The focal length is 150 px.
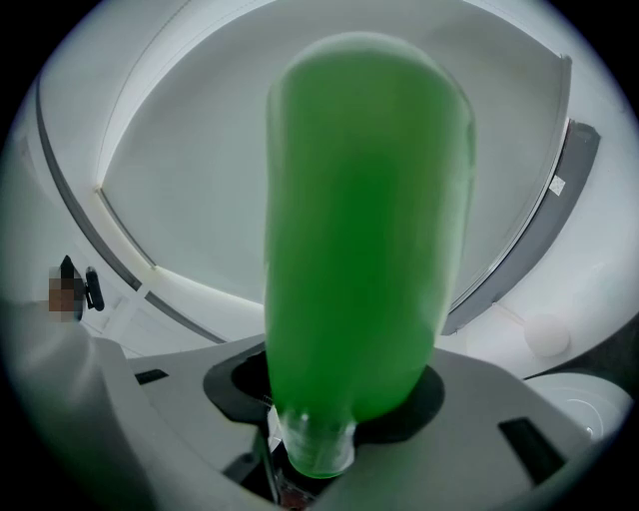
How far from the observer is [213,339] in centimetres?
52.0

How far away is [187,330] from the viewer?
54.2 cm
